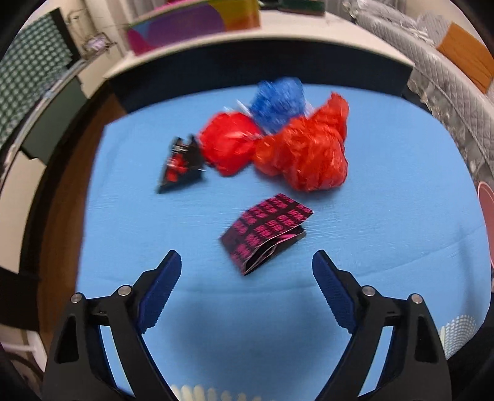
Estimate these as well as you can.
Which direction, right or left from the camera's perspective, does the folded pink-and-black wrapper at (x=265, y=234) travel if someone pushes it directly toward the black-and-red wrapper at (x=182, y=163)? Answer: left
Approaching the black-and-red wrapper at (x=182, y=163) to sweep it apart from the folded pink-and-black wrapper at (x=265, y=234): come at it from the left or right, in camera terms? Answer: right
